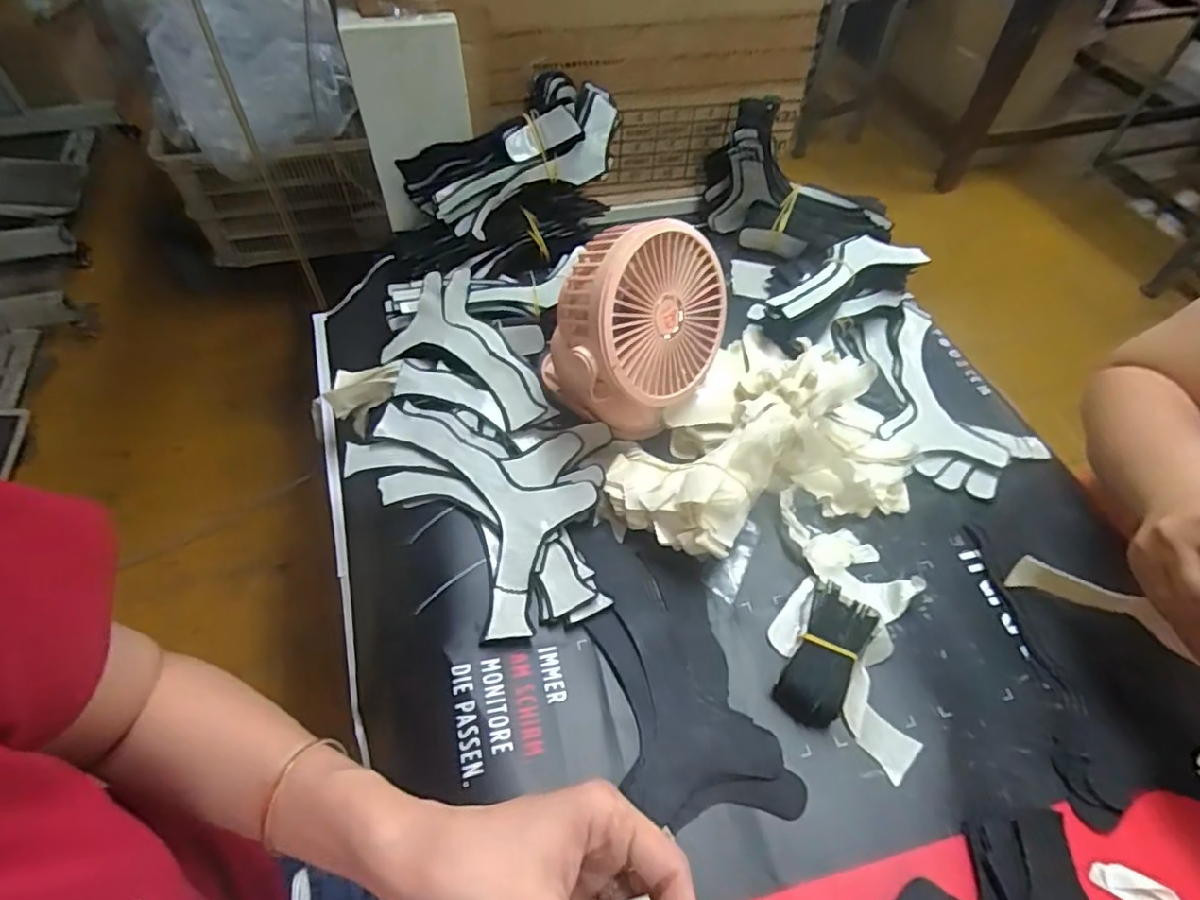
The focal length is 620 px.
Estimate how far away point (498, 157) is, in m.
0.570
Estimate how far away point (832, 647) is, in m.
0.388
